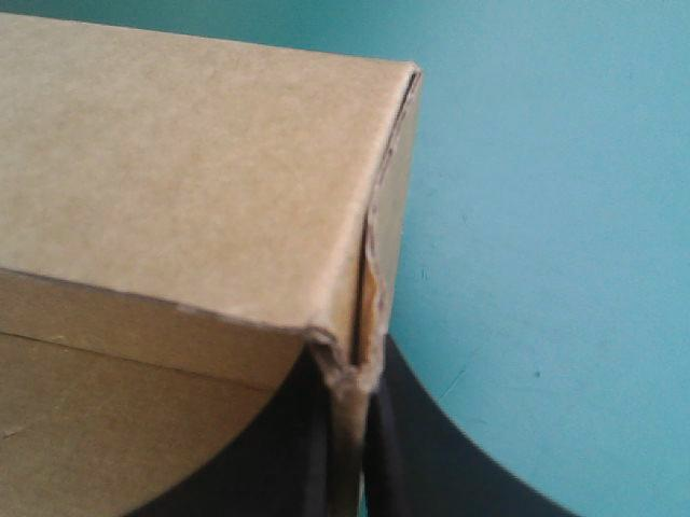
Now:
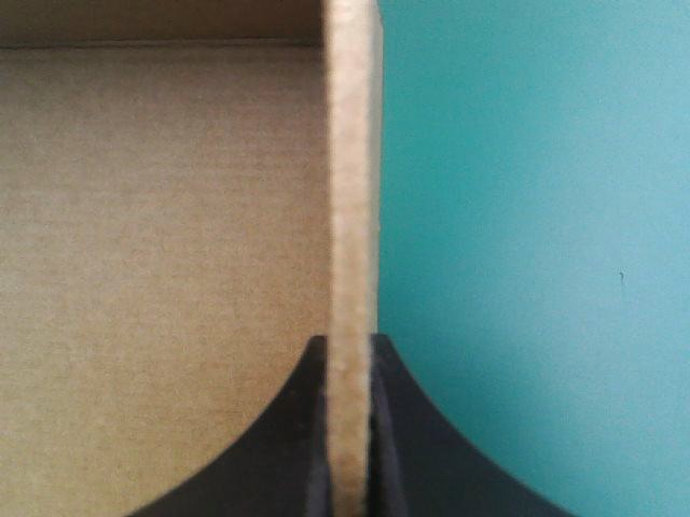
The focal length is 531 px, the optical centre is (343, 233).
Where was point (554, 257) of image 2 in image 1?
[569, 52]
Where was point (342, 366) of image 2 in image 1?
moved
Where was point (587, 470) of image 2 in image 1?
[581, 272]
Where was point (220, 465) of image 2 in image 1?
on the gripper
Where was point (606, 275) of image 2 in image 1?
[622, 75]
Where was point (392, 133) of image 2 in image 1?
out of view
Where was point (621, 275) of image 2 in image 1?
[637, 77]
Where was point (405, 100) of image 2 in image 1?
out of view
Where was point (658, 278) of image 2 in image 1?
[674, 83]
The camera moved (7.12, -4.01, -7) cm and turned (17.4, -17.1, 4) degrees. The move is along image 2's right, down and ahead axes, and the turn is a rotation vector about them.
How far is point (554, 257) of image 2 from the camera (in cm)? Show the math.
In image 1: (569, 52)
Lens distortion: small
With the camera's turn undone = (569, 52) rotated by (-17.4, 17.1, -4) degrees = (757, 181)
Shift in x = 757 - 554 = 203 px
Pixels from centre = 757 - 343 = 414 px
Depth = (focal length * move right - pixels from centre * move ahead) / shift = (531 * 7.12 - 414 * (-7)) / 203 = (3780.72 - (-2898)) / 203 = 6678.72 / 203 = 32.9 cm
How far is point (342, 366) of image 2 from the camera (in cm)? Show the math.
In image 1: it moved, so can't triangulate
Depth by eye: about 7.4 cm
